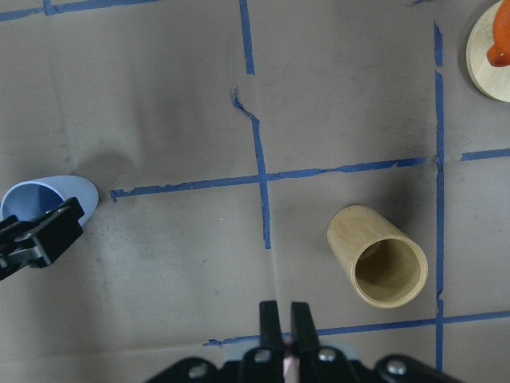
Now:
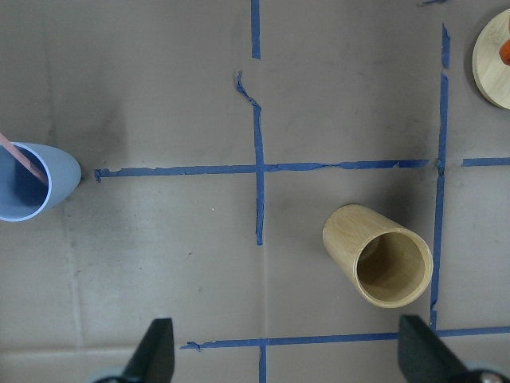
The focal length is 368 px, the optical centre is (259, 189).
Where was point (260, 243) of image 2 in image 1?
[268, 247]
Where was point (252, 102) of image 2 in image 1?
[250, 116]
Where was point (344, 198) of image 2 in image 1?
[346, 200]
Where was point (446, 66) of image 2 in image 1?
[440, 64]
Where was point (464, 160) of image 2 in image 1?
[463, 155]
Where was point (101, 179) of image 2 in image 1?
[117, 199]
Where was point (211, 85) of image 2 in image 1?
[210, 104]
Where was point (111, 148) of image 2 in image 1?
[123, 170]
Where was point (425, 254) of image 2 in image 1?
[419, 257]
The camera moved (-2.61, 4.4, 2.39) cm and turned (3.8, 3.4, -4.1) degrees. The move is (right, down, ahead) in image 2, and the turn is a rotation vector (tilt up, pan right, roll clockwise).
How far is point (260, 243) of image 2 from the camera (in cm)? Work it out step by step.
Same point in image 1: (268, 247)
Lens distortion: small
Corrected for the turn = (268, 247) rotated by (-3.8, -3.4, 4.1) degrees = (241, 272)
Parallax in y = 272 − 243 = 29 px
Pixels from centre = 272 − 189 = 83 px
Depth = (focal length × move down − pixels from centre × move ahead) ÷ parallax = (368 × 4.4 − 83 × 2.39) ÷ 29 = (1619.2 − 198.37) ÷ 29 = 1420.83 ÷ 29 = 49.0 cm
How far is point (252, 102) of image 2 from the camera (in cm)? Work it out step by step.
Same point in image 1: (250, 116)
Lens distortion: small
Corrected for the turn = (250, 116) rotated by (-3.8, -3.4, 4.1) degrees = (233, 140)
Parallax in y = 140 − 102 = 38 px
Pixels from centre = 140 − 189 = -49 px
Depth = (focal length × move down − pixels from centre × move ahead) ÷ parallax = (368 × 4.4 − (-49) × 2.39) ÷ 38 = (1619.2 − (-117.11)) ÷ 38 = 1736.31 ÷ 38 = 45.7 cm
